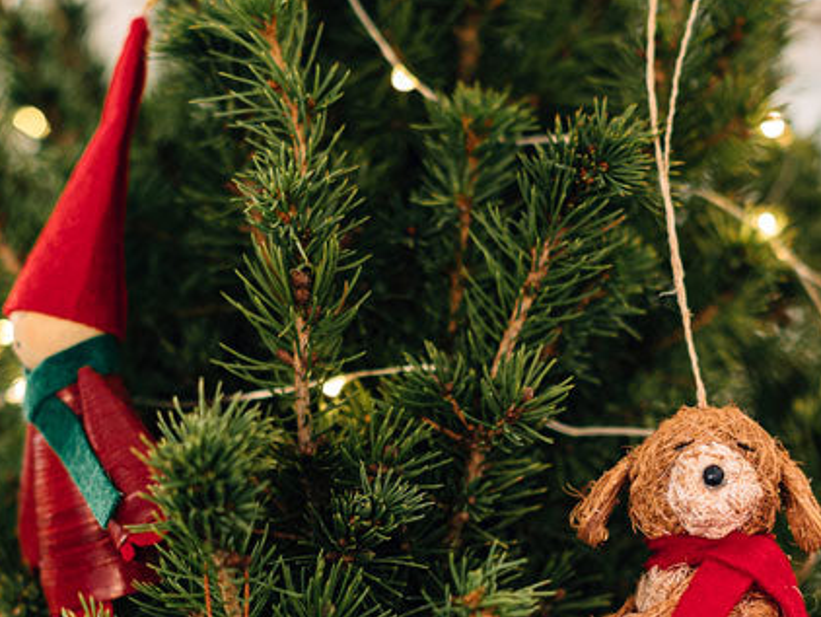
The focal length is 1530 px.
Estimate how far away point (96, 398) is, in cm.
33.6
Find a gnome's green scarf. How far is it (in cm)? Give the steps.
Location: (69, 421)
Edge pixels: (63, 351), (102, 526)
Size in the image = sqrt((102 - 63)^2 + (526 - 351)^2) = 179 px
Real size ≈ 3.9 cm
Distance from the camera = focal length * real size / size in the image = 1530 * 3.9 / 179 = 33.3 cm
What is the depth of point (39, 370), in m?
0.34
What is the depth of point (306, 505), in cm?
32.6
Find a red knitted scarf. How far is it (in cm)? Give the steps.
Location: (728, 580)
Edge pixels: (646, 561), (802, 600)
Size in the image = sqrt((802 - 646)^2 + (600 - 561)^2) = 161 px
Real size ≈ 3.3 cm
Distance from the camera = focal length * real size / size in the image = 1530 * 3.3 / 161 = 31.4 cm
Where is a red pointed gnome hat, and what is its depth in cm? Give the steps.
Location: (90, 217)
Edge pixels: (63, 318), (141, 18)
Size in the image = sqrt((141 - 63)^2 + (318 - 18)^2) = 310 px
Real size ≈ 6.9 cm
Distance from the camera = focal length * real size / size in the image = 1530 * 6.9 / 310 = 34.1 cm
